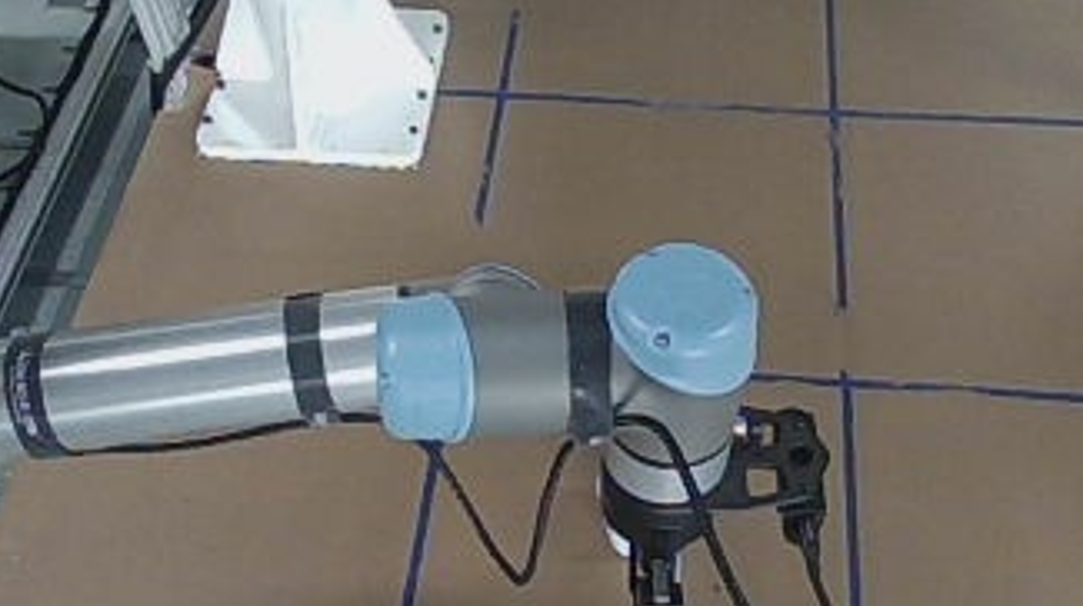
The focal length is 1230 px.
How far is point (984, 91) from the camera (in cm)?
149.7
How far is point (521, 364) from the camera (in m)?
0.613
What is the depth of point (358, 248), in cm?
134.2
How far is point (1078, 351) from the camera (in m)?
1.264
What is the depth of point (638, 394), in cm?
62.1
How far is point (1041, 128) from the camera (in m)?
1.453
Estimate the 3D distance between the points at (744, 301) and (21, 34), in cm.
258.0
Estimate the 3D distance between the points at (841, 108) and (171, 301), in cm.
79.5
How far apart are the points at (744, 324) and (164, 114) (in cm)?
108.0
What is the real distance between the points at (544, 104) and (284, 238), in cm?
35.0
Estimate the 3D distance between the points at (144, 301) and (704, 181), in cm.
62.6
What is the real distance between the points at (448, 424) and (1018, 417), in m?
0.767
